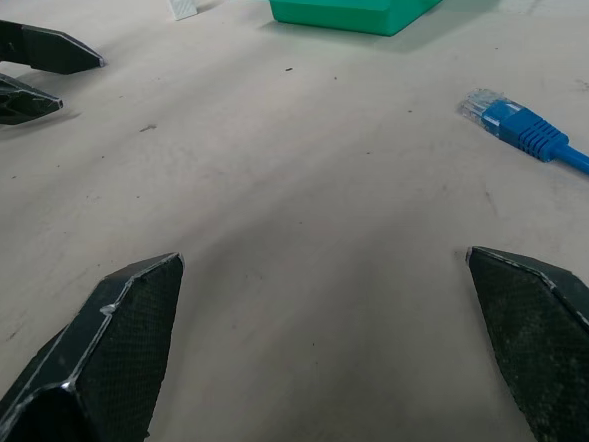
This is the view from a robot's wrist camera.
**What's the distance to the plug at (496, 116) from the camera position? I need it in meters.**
0.135 m

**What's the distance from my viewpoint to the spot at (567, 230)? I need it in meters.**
0.107 m

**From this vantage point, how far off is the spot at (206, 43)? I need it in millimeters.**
264 mm

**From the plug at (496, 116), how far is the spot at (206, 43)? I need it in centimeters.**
20.0 cm

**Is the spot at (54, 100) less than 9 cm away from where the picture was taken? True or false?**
false

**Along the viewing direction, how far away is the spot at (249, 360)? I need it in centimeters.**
9.7 cm

